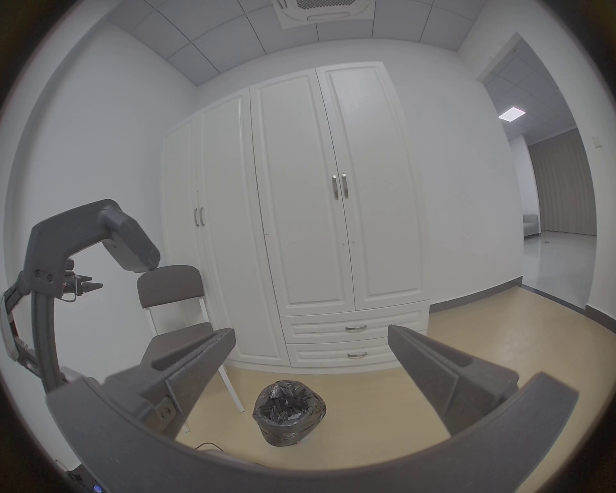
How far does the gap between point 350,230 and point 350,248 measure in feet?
0.28

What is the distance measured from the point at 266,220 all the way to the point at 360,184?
1.558ft

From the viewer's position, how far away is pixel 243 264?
847mm

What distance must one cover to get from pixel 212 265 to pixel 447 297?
1.86 meters

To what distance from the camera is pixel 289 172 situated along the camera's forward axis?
2.461 ft

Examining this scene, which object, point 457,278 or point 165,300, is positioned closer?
point 165,300

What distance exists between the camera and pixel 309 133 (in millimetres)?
709

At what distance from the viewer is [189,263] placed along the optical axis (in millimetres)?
913

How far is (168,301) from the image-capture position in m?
0.73

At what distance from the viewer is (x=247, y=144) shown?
76.3 cm

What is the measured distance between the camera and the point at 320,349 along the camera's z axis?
0.84 metres

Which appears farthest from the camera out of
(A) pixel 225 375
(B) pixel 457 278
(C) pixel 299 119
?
(B) pixel 457 278

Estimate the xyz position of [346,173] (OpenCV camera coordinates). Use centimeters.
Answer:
(17.7, -33.6, 70.9)

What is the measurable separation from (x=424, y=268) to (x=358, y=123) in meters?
0.77

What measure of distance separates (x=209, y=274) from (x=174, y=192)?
60.6 cm

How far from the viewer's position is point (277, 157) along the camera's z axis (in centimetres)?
74.9

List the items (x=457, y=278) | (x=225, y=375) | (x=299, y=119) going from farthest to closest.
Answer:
(x=457, y=278)
(x=299, y=119)
(x=225, y=375)

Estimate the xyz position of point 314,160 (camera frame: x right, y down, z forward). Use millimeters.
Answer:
(32, -407, 724)

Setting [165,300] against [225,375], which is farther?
[165,300]

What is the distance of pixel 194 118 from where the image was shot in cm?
79.4

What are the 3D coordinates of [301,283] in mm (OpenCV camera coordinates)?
(-33, 179, 809)

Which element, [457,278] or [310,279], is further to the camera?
[457,278]

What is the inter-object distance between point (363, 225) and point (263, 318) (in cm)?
71.8
